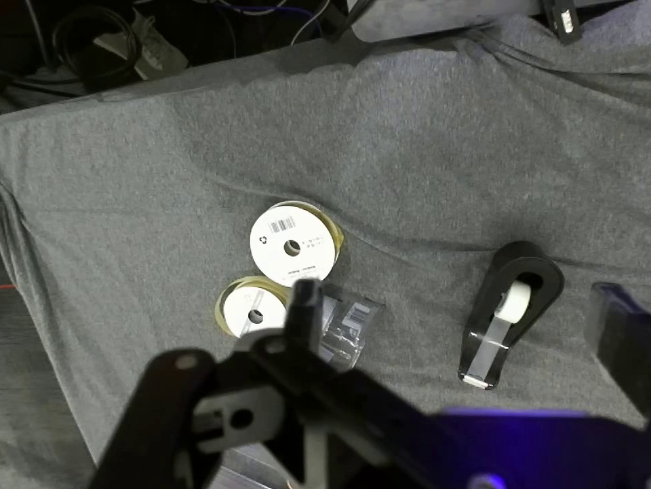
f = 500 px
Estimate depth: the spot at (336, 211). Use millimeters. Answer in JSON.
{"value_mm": 561}
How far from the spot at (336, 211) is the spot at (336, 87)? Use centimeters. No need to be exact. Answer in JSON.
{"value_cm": 13}
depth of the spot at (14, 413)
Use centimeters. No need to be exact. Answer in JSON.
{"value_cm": 199}
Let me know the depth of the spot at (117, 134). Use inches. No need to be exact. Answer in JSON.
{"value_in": 23}
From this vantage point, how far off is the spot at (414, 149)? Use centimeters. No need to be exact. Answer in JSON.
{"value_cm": 51}
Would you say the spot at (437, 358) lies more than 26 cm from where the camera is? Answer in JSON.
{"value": true}
